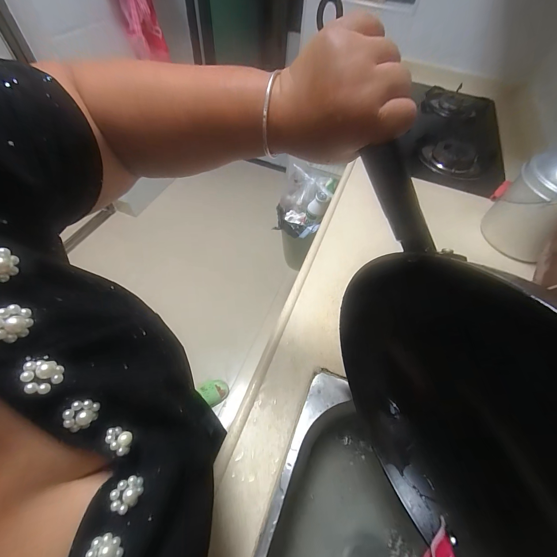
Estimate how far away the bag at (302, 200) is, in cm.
91.3
